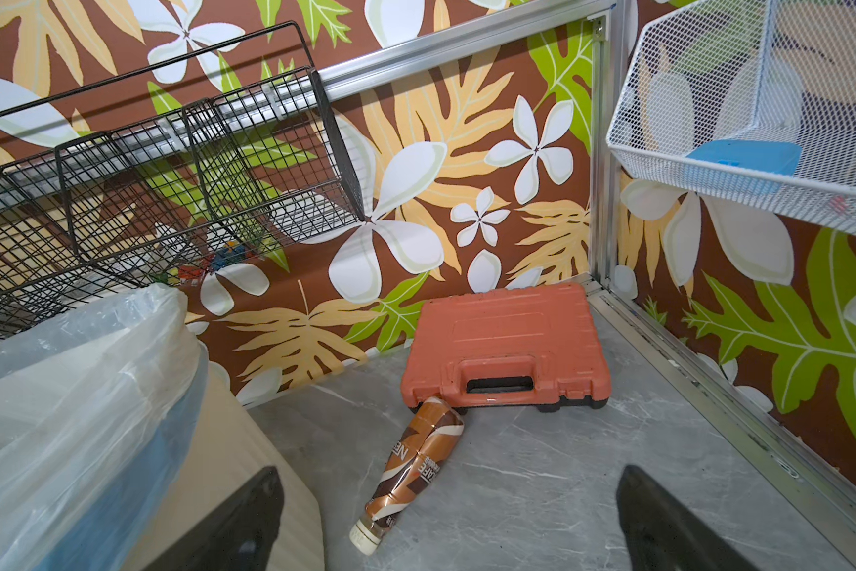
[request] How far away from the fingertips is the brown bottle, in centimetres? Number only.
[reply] 30.5
